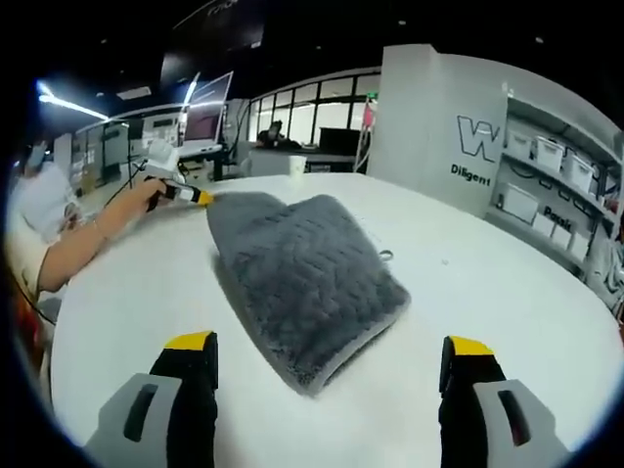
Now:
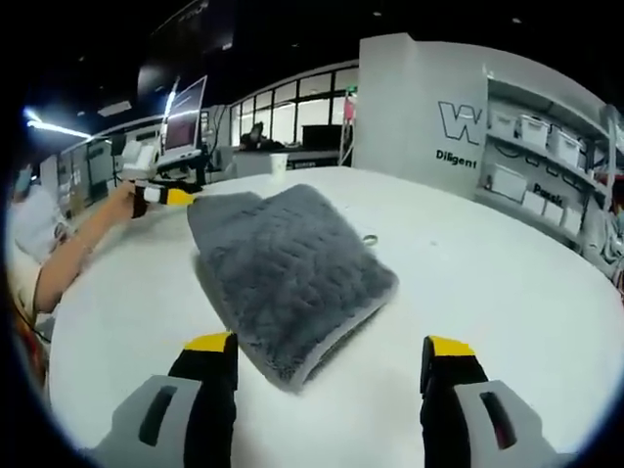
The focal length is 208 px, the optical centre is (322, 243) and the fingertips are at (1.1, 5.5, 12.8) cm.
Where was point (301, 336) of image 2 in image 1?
[321, 345]
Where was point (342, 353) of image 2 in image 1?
[356, 363]
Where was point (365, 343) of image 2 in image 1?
[377, 355]
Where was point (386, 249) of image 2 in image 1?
[400, 264]
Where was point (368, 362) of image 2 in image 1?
[379, 373]
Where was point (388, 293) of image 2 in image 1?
[400, 309]
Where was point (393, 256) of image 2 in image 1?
[406, 271]
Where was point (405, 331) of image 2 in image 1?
[415, 346]
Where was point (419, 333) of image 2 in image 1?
[428, 348]
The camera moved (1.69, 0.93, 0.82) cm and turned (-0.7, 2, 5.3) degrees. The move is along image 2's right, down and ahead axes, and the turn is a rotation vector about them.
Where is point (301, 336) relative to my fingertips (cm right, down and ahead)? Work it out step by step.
In image 1: (321, 345)
Lens distortion: too large to triangulate
Depth by eye: about 13.0 cm
Right of the camera: about -1.4 cm
Down from the camera: about 6.3 cm
From the fingertips = (right, down, depth) - fingertips = (-1.4, 6.3, 13.0) - (1.1, 5.5, 12.8) = (-2.5, 0.8, 0.2) cm
If I closed now, would that point be between the fingertips? maybe
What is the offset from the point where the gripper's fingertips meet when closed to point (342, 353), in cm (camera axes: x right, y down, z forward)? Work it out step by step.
In image 1: (356, 363)
Lens distortion: too large to triangulate
Depth by eye: about 14.6 cm
Right of the camera: about 1.6 cm
Down from the camera: about 8.6 cm
From the fingertips = (right, down, depth) - fingertips = (1.6, 8.6, 14.6) - (1.1, 5.5, 12.8) = (0.5, 3.1, 1.8) cm
If I closed now, would that point be between the fingertips? no
